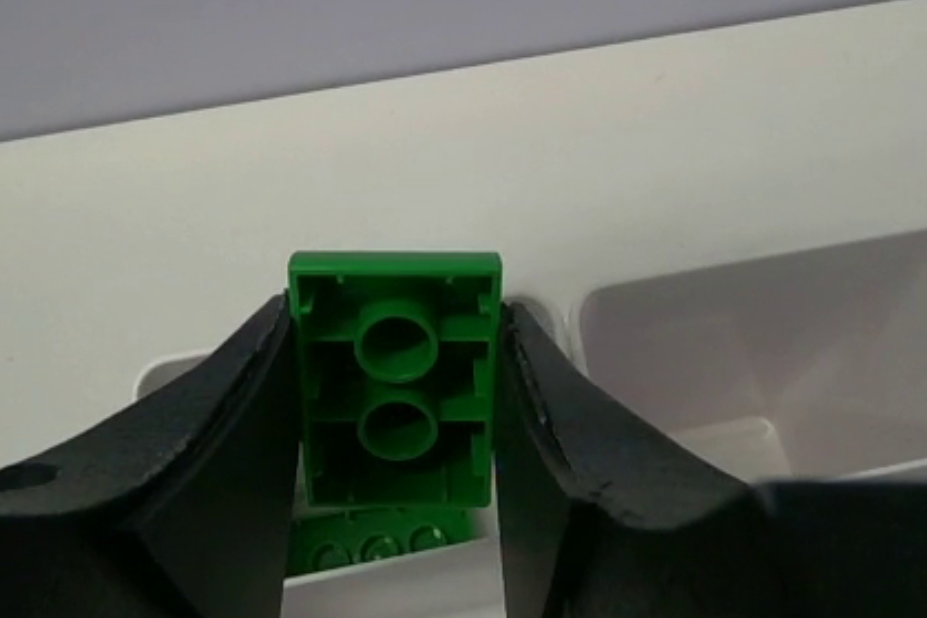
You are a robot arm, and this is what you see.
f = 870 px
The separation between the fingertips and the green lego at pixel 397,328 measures 15 mm.
